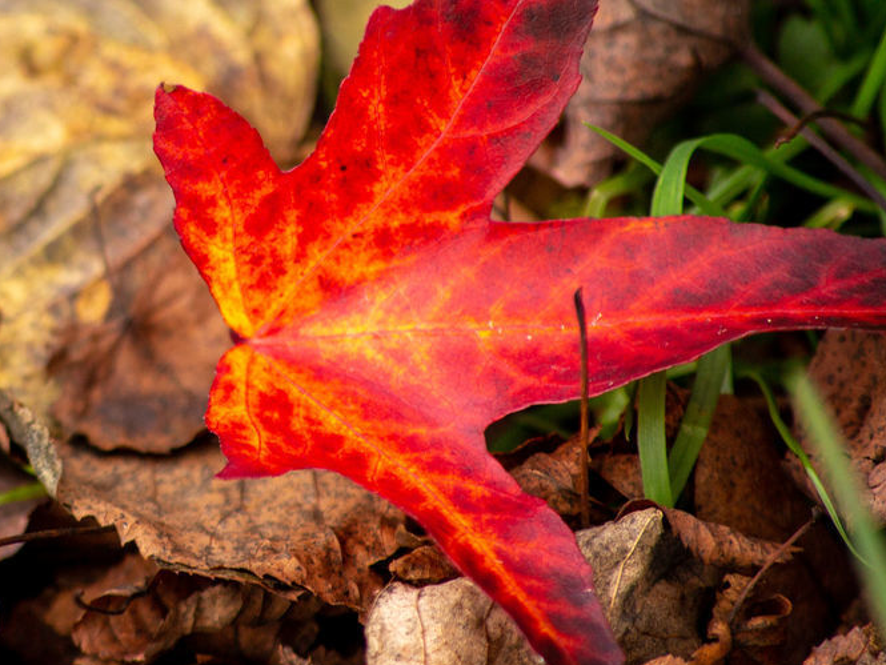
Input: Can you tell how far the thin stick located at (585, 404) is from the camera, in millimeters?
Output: 152 mm.
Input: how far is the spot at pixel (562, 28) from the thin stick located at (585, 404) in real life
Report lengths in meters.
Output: 0.040 m.
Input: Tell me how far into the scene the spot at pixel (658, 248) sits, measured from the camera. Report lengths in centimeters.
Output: 15.2 cm.
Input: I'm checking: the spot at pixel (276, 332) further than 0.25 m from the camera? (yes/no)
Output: No.
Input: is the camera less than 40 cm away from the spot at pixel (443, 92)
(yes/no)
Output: Yes.
